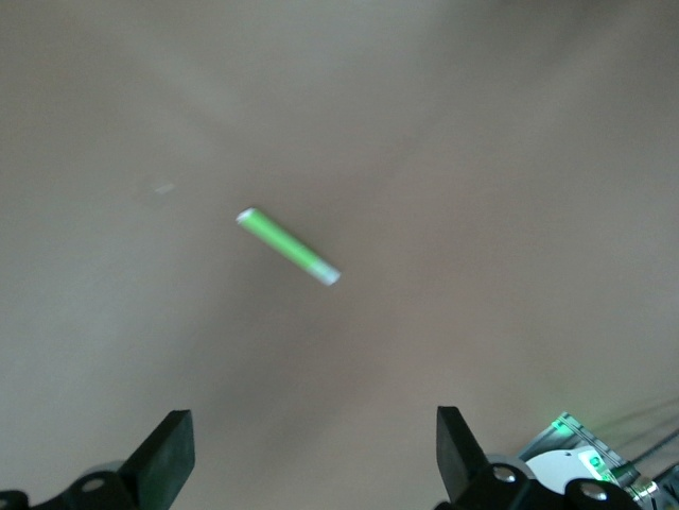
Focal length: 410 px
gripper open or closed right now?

It's open, with a wide gap between the jaws.

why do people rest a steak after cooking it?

Resting helps the meat hold on to more of its juices when you cut it.

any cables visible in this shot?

Yes, at the lower right.

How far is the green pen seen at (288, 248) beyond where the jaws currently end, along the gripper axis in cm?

31.8 centimeters

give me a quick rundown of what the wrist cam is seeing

A slim green stick with whitish ends lies diagonally on a plain grey-brown surface. Two black gripper jaws come in from the bottom edge, and at the lower right there's some hardware with a white rounded part, green-lit areas and dark cables.

